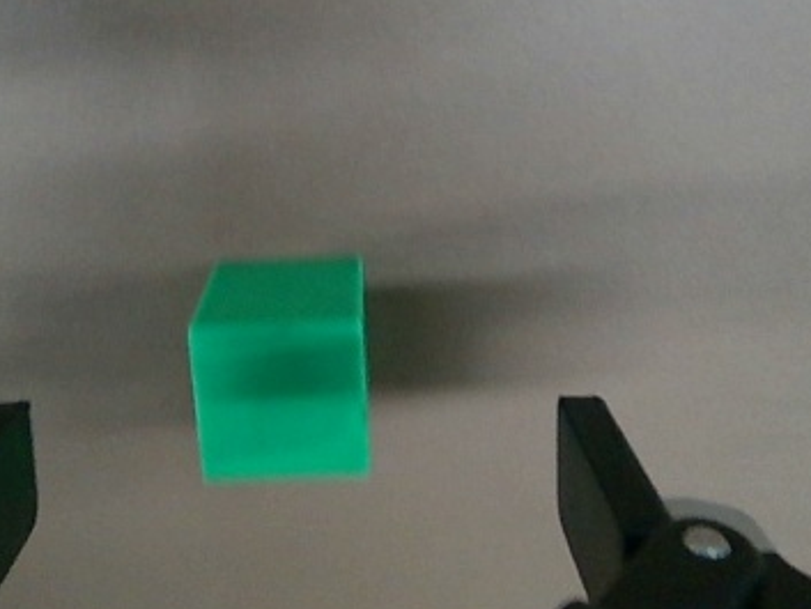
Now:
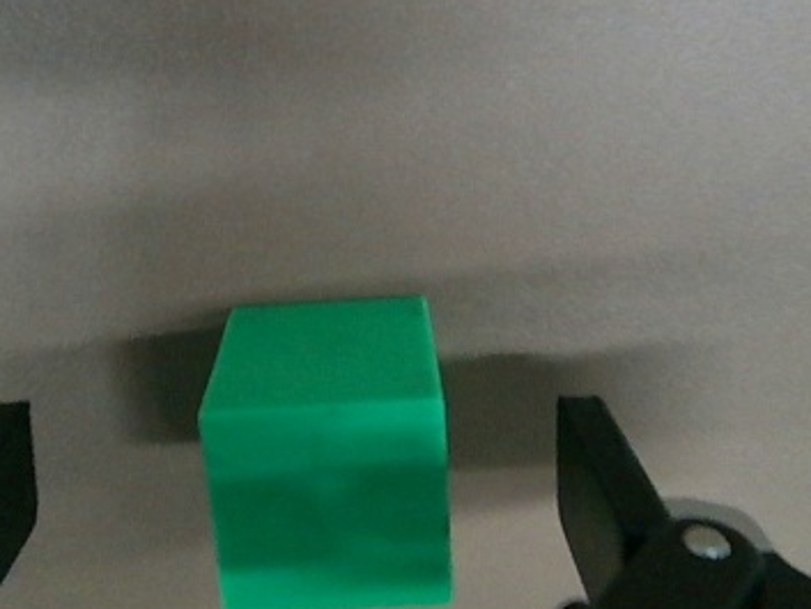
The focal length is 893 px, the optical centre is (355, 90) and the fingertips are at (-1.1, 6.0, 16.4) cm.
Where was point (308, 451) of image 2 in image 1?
[267, 356]
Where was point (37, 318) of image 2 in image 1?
[37, 256]
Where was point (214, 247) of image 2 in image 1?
[192, 197]
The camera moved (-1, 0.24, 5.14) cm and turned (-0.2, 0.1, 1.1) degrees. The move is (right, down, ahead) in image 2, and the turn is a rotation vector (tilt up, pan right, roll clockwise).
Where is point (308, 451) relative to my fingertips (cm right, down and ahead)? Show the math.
Same point in image 1: (267, 356)
Lens distortion: small
Corrected for the turn = (267, 356) rotated by (0.2, -0.1, -1.1) degrees = (271, 354)
Shift in y = 354 − 451 = -97 px
Pixels from centre = 354 − 90 = 264 px
Depth = (focal length × move down − pixels from centre × move ahead) / shift = (893 × 0.24 − 264 × 5.14) / (-97) = (214.32 − 1356.96) / (-97) = -1142.64 / (-97) = 11.8 cm
Right of the camera = (x − centre x) × depth / focal length = (308 − 355) × 11.8 / 893 = -0.6 cm
Down from the camera = (y − centre y) × depth / focal length = (451 − 90) × 11.8 / 893 = 4.8 cm
Offset = (right, down, depth) − fingertips = (-0.6, 4.8, 11.8) − (-1.1, 6.0, 16.4) = (0.5, -1.2, -4.6) cm
Between the fingers? maybe
